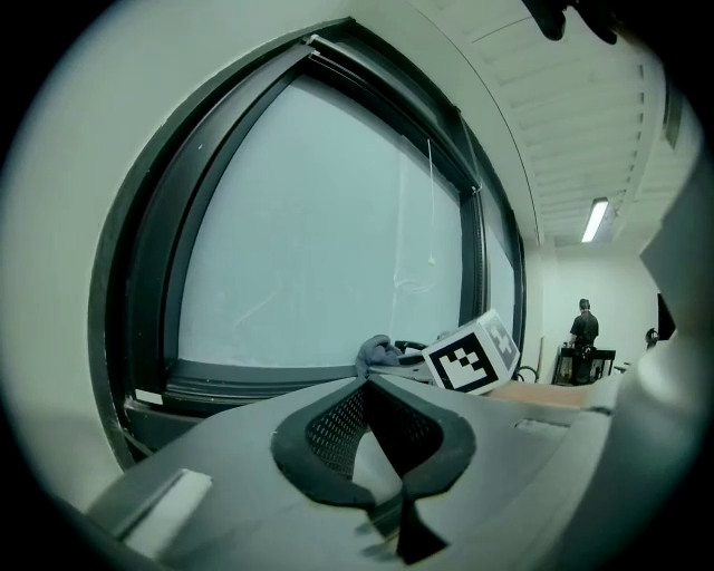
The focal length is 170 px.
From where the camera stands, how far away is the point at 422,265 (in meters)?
0.469

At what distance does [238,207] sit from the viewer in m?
0.220

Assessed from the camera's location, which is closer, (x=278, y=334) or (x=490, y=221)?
(x=278, y=334)

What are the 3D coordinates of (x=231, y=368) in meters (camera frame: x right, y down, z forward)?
(-0.186, 0.121, 0.196)

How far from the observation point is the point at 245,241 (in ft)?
0.749

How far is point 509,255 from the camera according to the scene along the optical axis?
1398 millimetres

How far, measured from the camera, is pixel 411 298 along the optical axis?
43.4 cm

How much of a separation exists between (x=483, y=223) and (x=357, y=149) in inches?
23.62

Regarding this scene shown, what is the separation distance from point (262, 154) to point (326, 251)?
222mm

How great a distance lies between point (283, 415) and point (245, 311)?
0.710 feet

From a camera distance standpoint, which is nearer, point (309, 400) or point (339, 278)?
point (309, 400)

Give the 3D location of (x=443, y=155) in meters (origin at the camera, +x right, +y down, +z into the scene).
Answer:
(0.305, -0.473, 0.483)

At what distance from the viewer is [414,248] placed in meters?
0.453

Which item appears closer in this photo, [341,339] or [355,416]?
[355,416]

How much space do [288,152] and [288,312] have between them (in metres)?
0.306

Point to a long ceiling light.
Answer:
(595, 220)

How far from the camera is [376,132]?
1.312ft

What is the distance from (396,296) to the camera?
402 mm

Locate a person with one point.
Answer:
(584, 323)
